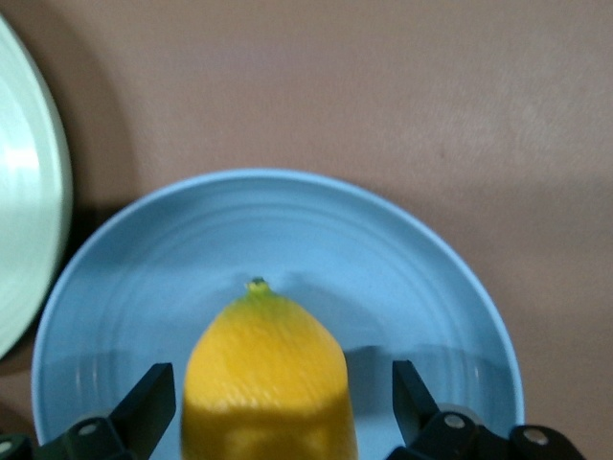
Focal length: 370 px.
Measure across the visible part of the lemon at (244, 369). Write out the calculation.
Physical span ≈ 5.5 cm
Edge pixels: (187, 369), (346, 369)
Span in the image = 346 - 187 = 159 px
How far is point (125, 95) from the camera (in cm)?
16.2
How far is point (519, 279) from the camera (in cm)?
15.8
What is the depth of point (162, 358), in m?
0.167
